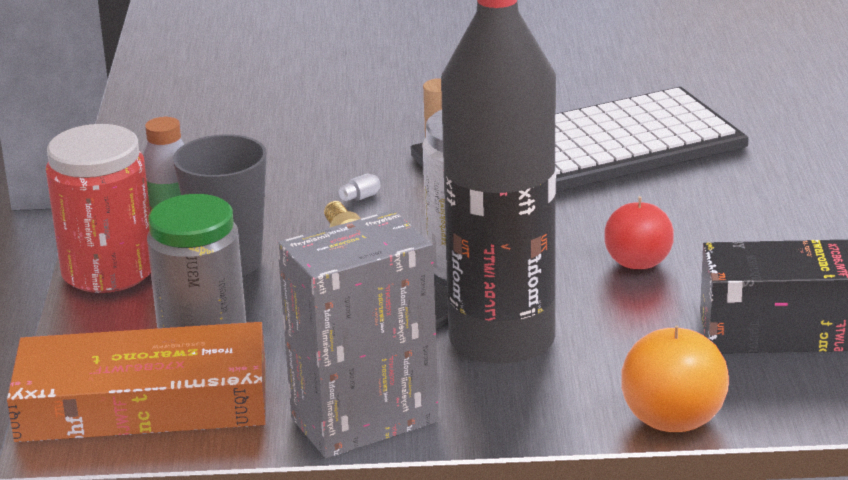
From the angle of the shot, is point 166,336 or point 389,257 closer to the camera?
point 389,257

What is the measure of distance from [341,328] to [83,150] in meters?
0.35

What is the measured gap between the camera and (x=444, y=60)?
205.9 centimetres

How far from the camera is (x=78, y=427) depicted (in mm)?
1455

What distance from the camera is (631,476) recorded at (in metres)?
1.43

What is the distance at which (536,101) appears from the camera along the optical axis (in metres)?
1.43

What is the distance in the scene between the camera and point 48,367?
58.04 inches

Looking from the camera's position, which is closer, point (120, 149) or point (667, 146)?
point (120, 149)

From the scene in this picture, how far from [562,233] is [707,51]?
434 mm

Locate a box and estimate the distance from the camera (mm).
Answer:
(359, 331), 1389 mm

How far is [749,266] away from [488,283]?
0.691ft

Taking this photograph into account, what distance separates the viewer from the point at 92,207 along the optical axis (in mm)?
1603

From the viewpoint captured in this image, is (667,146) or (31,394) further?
(667,146)

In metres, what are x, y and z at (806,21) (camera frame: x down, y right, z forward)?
(-0.243, 0.426, 2.120)

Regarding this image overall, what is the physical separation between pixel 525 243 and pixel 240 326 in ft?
0.78

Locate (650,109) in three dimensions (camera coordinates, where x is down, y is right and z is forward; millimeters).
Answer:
(-130, 225, 1896)

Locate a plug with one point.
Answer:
[360, 187]

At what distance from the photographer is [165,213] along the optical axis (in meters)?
1.53

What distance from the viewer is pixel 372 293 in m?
1.38
